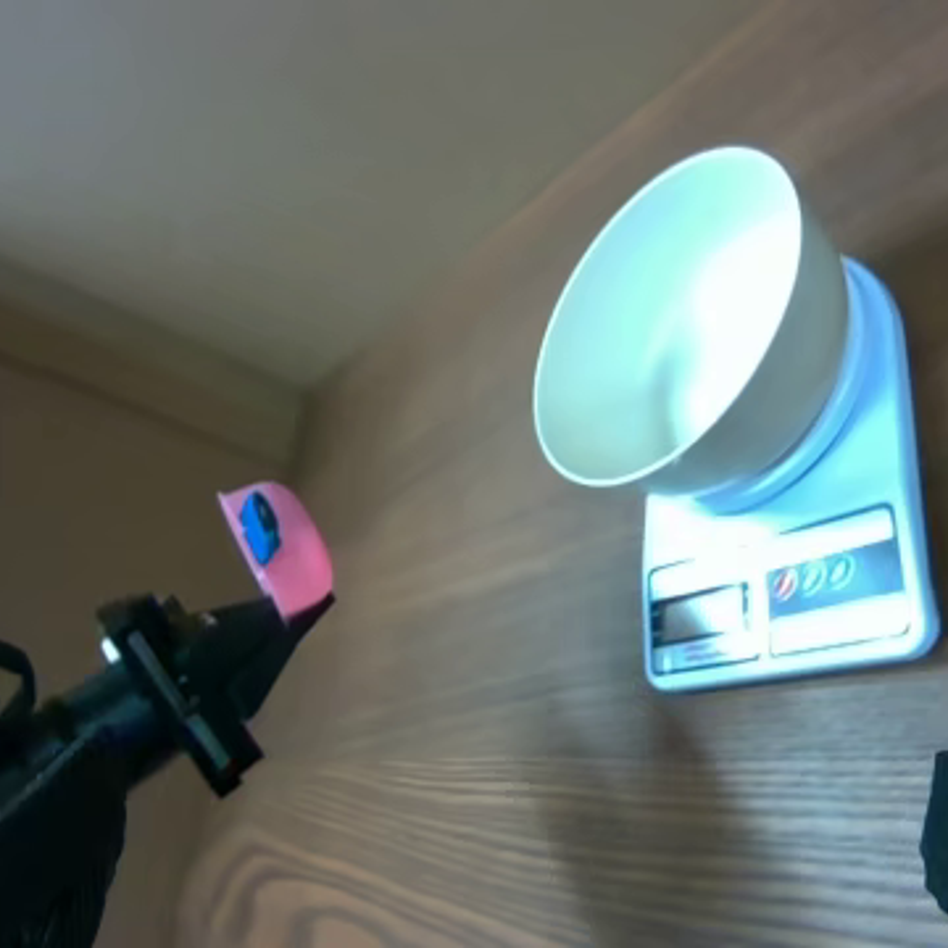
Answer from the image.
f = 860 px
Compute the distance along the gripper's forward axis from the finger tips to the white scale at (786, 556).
265 mm more.
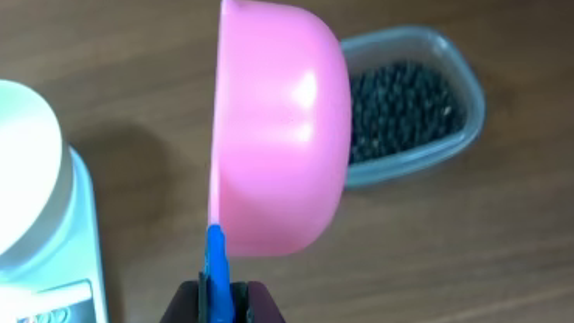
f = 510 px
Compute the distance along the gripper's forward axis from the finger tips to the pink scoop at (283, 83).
33 mm more.
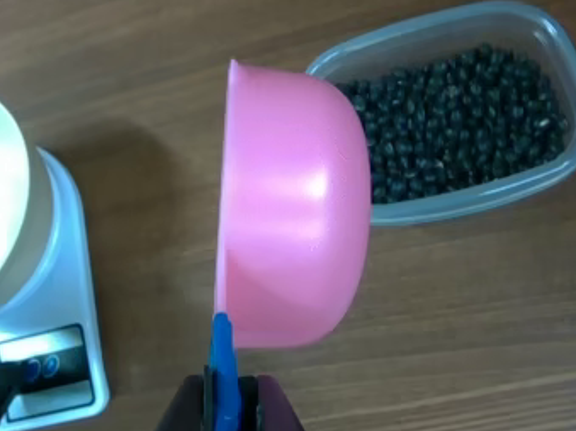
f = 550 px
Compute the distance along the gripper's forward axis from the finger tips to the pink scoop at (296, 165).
30 mm more.
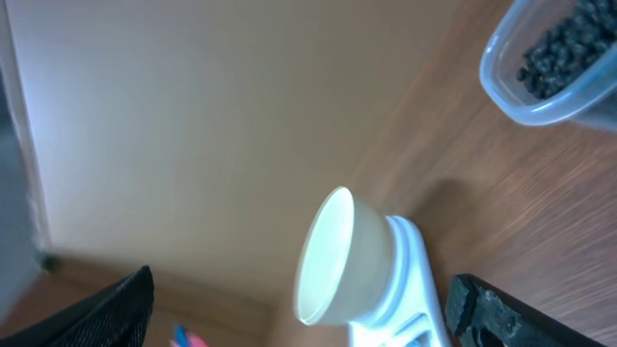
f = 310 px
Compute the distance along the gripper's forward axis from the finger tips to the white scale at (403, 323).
151 mm more.
